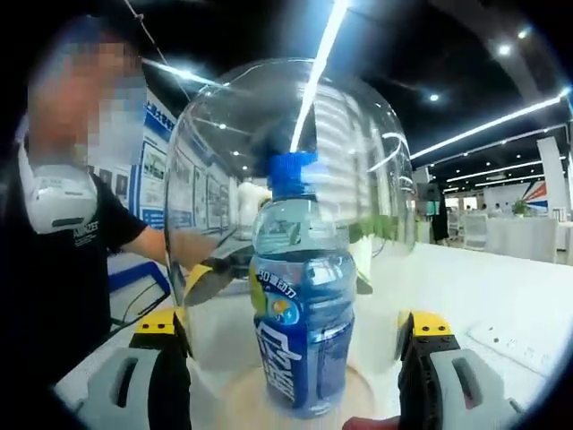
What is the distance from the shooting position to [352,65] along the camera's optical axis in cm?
176.5

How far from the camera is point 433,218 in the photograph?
295.2cm

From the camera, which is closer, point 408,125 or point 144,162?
point 144,162

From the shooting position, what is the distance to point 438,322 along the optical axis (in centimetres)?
6.4

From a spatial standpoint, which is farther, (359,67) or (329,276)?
(359,67)

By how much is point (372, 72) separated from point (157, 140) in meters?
2.95

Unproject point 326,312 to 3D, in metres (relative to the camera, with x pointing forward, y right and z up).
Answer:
(0.093, 0.018, -0.050)

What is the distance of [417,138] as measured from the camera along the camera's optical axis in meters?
3.06

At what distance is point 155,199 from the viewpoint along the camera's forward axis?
1824 mm

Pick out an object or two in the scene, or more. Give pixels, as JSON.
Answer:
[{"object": "white tabletop", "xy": [501, 305]}, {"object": "clear glass dome cover", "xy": [358, 179]}, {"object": "blue-capped clear plastic Mizone bottle", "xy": [300, 309]}]

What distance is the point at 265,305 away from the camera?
96 millimetres

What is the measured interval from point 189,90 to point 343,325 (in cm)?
311.0

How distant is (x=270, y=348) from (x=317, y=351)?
0.094 ft

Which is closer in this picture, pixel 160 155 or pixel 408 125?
pixel 160 155

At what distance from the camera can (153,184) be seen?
177.4cm

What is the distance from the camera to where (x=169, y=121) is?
6.540ft

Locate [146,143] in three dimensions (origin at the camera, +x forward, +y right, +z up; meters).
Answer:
(1.543, -1.693, 0.882)

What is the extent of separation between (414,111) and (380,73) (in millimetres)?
1050
